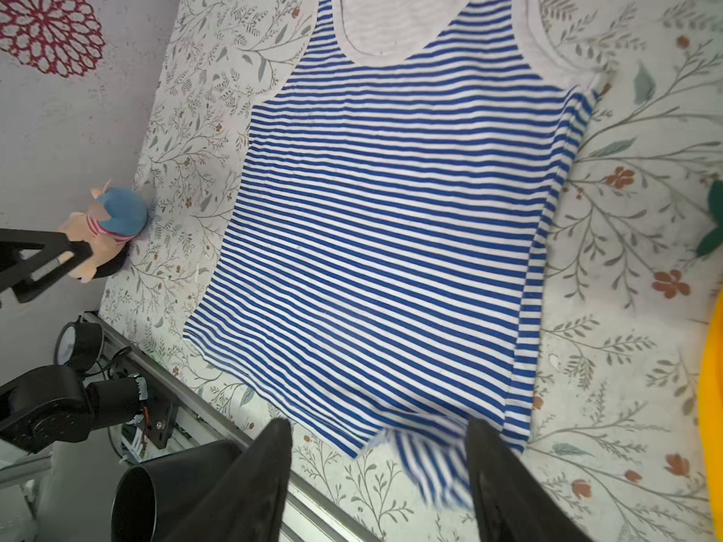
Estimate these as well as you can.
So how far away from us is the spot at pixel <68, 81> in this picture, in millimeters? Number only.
606

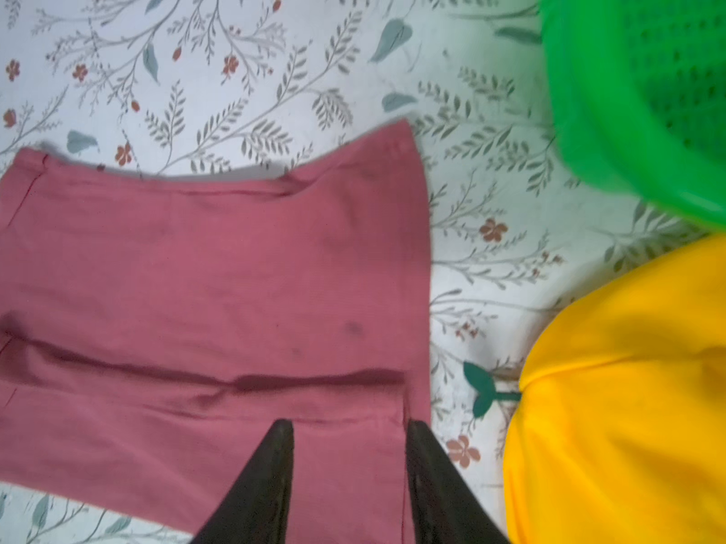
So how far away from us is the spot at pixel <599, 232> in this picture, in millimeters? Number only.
181

